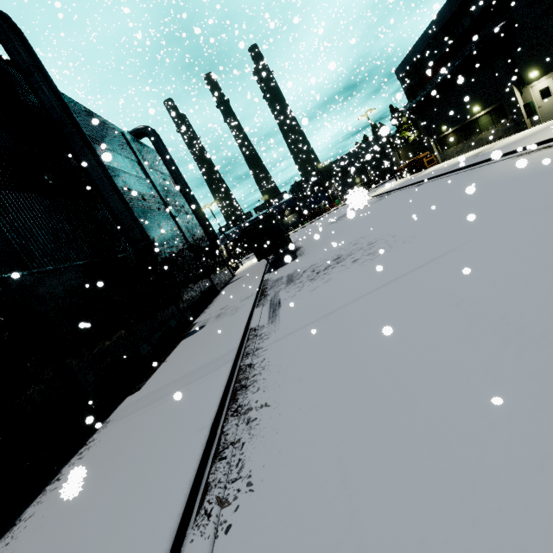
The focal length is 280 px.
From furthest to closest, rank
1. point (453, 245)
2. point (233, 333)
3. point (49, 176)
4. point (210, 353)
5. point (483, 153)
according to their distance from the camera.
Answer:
point (483, 153) > point (49, 176) > point (233, 333) > point (210, 353) > point (453, 245)

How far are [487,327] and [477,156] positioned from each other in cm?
2088

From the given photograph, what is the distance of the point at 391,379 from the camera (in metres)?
4.00

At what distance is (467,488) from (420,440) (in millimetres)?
612

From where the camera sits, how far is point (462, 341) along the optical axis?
3.99 meters

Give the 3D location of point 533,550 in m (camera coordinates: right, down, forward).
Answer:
(1.73, 1.85, 1.86)

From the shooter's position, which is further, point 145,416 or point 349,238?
point 349,238

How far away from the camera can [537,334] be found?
344cm

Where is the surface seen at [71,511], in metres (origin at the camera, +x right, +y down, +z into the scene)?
(-3.46, 3.96, 4.67)

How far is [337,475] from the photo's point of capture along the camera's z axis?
3084mm

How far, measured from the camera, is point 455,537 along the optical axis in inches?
83.4

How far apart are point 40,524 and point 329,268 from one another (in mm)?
11117

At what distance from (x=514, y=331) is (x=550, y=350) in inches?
21.5

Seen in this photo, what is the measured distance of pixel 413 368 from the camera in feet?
13.1

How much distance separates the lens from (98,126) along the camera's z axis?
18.4m

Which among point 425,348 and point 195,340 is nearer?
point 425,348

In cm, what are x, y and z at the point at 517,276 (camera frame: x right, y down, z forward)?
(413, 1, 475)

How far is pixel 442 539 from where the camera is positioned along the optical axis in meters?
2.14

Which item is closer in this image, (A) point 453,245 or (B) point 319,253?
(A) point 453,245

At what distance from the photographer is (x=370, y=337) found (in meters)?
5.39

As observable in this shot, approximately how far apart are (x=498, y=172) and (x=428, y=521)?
15401mm

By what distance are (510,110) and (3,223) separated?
1180 inches

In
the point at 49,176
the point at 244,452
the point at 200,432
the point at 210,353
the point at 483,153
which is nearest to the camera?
the point at 244,452
